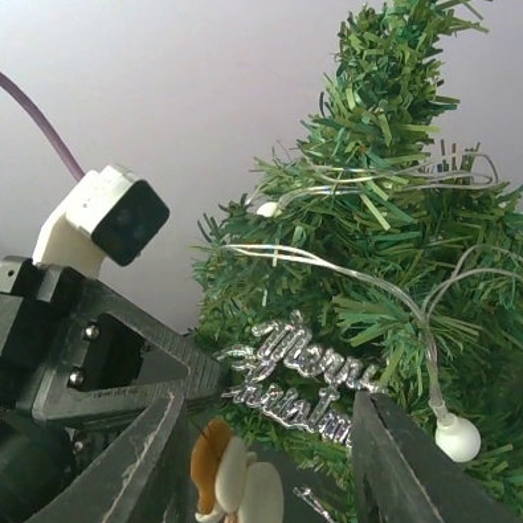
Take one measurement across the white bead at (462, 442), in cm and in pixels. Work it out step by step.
True size ~ 1.6 cm
Edge pixels: (443, 424), (476, 454)
Size in the image = sqrt((476 - 443)**2 + (454 - 424)**2) = 45 px
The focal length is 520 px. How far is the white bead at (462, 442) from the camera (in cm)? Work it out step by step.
Distance from the camera = focal length * true size / size in the image = 520 * 1.6 / 45 = 18.5 cm
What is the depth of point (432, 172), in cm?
20.1
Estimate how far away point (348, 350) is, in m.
0.218
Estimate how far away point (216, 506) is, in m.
0.317
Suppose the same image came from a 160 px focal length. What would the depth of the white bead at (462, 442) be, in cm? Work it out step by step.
Distance from the camera = focal length * true size / size in the image = 160 * 1.6 / 45 = 5.7 cm
